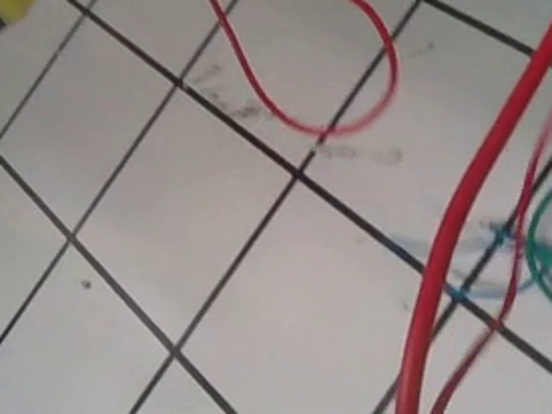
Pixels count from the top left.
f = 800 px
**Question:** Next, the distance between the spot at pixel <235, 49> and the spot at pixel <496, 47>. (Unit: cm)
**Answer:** Around 14.1 centimeters

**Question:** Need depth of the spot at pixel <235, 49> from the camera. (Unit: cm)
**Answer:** Around 41.0 centimeters

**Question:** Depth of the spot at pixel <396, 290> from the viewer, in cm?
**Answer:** Around 32.4 centimeters

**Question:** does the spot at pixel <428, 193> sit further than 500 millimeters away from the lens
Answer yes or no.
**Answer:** No

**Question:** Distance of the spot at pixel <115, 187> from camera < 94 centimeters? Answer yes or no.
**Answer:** Yes

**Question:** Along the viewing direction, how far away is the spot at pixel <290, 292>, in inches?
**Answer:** Around 13.9 inches

